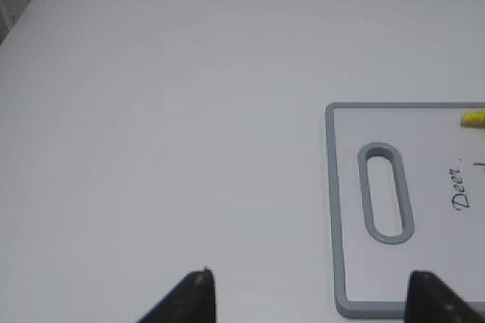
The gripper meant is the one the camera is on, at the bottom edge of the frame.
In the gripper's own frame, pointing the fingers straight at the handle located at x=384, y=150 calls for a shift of 0.074 meters to the right and 0.072 meters down.
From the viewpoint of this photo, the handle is 0.473 meters away.
